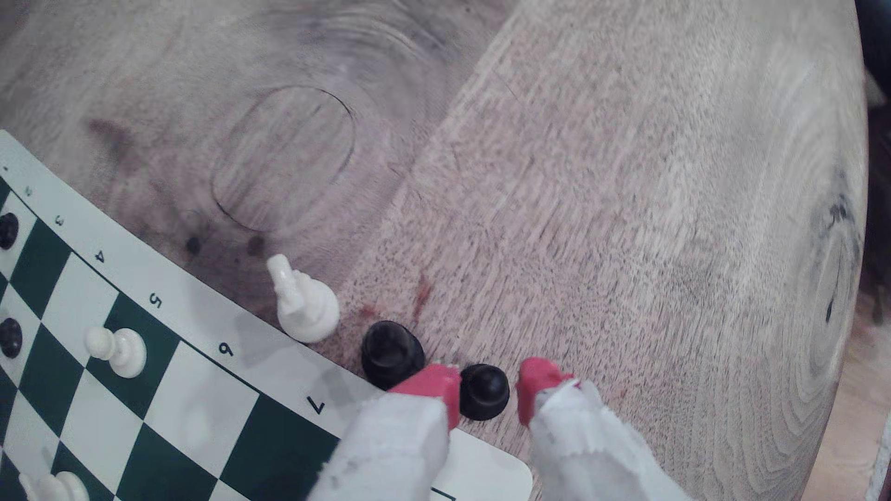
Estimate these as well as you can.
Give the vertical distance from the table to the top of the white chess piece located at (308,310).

36 mm

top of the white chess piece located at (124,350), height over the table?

30 mm

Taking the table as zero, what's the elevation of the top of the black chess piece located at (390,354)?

31 mm

